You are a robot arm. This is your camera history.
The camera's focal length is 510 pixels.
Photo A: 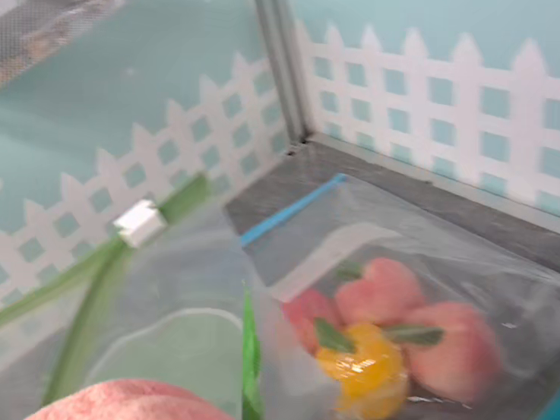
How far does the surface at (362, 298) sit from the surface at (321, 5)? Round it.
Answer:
15 inches
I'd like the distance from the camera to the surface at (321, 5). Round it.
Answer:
28 inches
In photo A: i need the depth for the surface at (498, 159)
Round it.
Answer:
26 inches
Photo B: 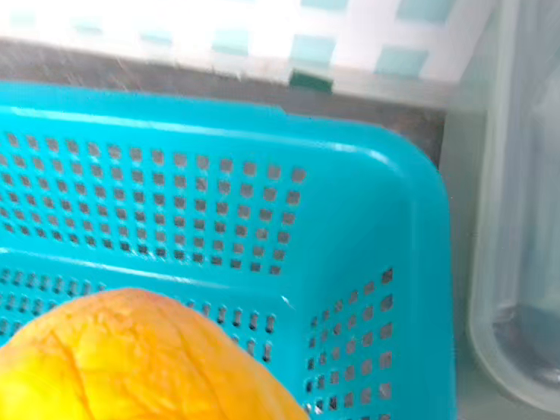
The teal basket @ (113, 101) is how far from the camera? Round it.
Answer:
9 inches
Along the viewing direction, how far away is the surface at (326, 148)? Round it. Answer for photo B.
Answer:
9 inches
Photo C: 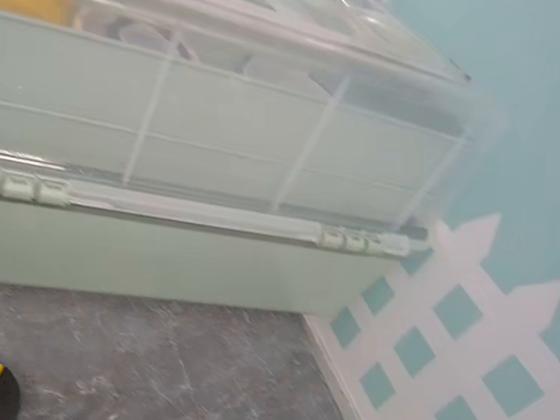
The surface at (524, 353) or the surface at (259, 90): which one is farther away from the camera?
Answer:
The surface at (524, 353)
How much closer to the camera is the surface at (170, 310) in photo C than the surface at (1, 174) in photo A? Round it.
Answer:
7 inches
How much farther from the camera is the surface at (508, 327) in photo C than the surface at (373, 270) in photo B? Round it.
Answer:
7 inches
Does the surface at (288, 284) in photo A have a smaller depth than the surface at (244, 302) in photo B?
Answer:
No
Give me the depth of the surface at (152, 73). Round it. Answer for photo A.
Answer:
27 inches
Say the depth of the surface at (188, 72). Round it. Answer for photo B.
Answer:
15 inches
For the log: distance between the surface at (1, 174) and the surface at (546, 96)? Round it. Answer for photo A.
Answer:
23 inches
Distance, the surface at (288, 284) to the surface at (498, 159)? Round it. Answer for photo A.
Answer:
11 inches
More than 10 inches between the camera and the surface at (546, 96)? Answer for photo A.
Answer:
Yes
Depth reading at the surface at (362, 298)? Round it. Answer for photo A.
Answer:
20 inches
